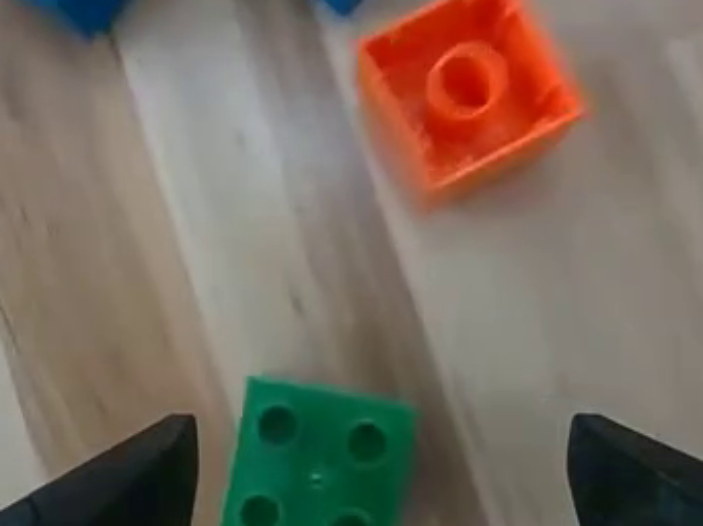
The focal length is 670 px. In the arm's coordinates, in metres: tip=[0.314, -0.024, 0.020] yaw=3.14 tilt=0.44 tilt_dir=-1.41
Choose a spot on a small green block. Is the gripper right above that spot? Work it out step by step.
Small green block: pixel (315, 477)
Where the gripper would land: (390, 443)
Error right in the image ~ -0.014 m
Error up in the image ~ -0.006 m
Image right, in the arm's axes = (cos(yaw), sin(yaw)) = (cos(3.14), sin(3.14)) = (-1.000, 0.002)
Image up, in the arm's axes = (-sin(yaw), cos(yaw)) = (-0.002, -1.000)
Move = error right * image right + error up * image up = -0.014 * (-1.000, 0.002) + (-0.006) * (-0.002, -1.000) = (0.014, 0.006) m
Goal = tip + move = (0.314, -0.024) + (0.014, 0.006) = (0.328, -0.018) m
Length of the move = sqrt(0.014**2 + 0.006**2) = 0.015 m
Lined up (within 0.02 m)? 0.015 < 0.02, so yes
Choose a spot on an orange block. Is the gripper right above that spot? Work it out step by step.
Orange block: pixel (467, 83)
Where the gripper would land: (390, 443)
Error right in the image ~ 0.016 m
Error up in the image ~ 0.069 m
Image right, in the arm's axes = (cos(yaw), sin(yaw)) = (cos(3.14), sin(3.14)) = (-1.000, 0.002)
Image up, in the arm's axes = (-sin(yaw), cos(yaw)) = (-0.002, -1.000)
Move = error right * image right + error up * image up = 0.016 * (-1.000, 0.002) + 0.069 * (-0.002, -1.000) = (-0.016, -0.069) m
Goal = tip + move = (0.314, -0.024) + (-0.016, -0.069) = (0.298, -0.093) m
Length of the move = sqrt((-0.016)**2 + (-0.069)**2) = 0.071 m
Lined up (within 0.02 m)? 0.071 >= 0.02, so no
